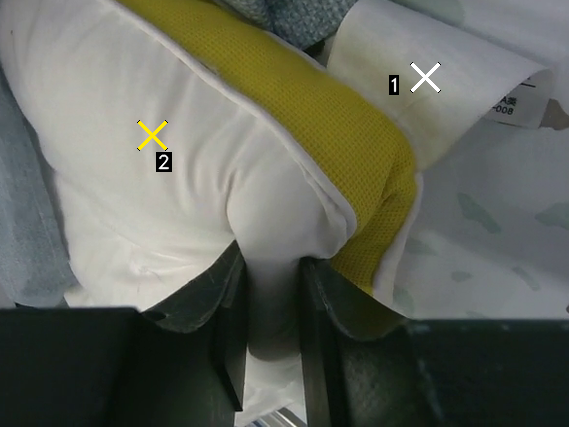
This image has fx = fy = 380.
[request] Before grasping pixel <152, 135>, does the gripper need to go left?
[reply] yes
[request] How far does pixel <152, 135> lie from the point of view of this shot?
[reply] about 12.3 centimeters
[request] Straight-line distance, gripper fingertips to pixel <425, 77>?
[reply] about 8.0 centimeters
